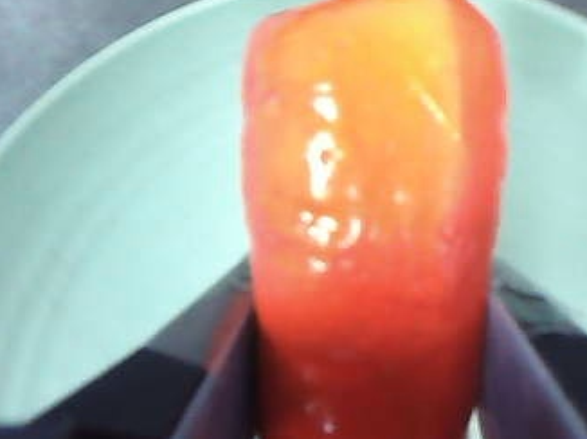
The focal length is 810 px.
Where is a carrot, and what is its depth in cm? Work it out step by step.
Position in the image: (375, 83)
Opposite edges: (252, 263), (488, 263)
Size in pixels = 488 - 252 = 236 px
Real size ≈ 3.0 cm
Distance = focal length · real size / size in pixels = 810 · 3.0 / 236 = 10.3 cm
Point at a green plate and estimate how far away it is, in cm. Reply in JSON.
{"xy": [98, 218], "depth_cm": 21.5}
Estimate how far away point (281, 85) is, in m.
0.103
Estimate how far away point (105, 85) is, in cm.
21.9
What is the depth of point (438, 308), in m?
0.101
